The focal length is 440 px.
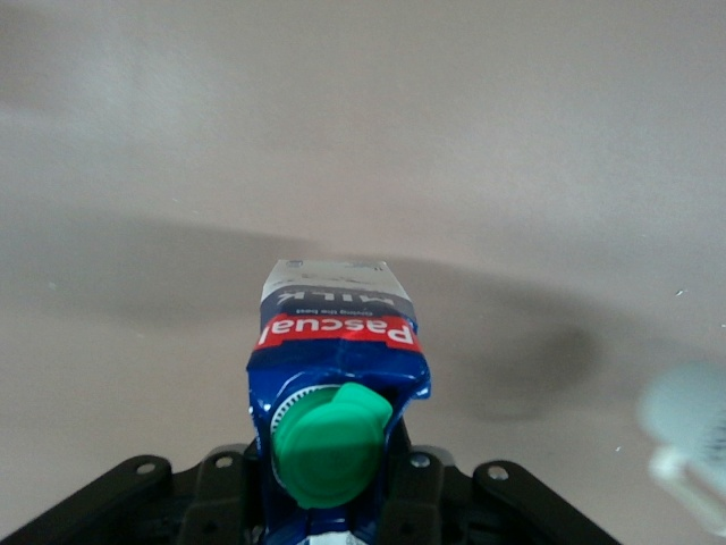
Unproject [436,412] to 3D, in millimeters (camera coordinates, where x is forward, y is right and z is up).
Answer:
(444, 70, -137)

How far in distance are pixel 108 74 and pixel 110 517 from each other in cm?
35.7

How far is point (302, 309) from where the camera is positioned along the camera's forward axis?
15.2 cm

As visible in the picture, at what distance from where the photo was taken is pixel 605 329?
43.9cm

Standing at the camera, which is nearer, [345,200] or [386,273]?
[386,273]

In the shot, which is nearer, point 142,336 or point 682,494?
point 142,336

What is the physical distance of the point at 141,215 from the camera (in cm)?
37.0

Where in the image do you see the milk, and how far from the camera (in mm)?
(334, 376), 120 mm

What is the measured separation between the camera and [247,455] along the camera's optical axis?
0.122m

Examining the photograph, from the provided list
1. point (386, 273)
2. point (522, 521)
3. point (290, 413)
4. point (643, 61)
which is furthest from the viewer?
point (643, 61)

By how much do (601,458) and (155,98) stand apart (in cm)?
56.2

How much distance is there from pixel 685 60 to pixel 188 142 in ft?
1.421

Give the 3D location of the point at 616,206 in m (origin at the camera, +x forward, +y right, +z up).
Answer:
(0.408, 0.234, 0.067)

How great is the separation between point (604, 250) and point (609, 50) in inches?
6.90

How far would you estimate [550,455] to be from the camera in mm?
471

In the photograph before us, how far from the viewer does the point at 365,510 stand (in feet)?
0.404

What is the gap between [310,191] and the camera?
379 mm

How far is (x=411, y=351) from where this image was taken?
5.22 inches
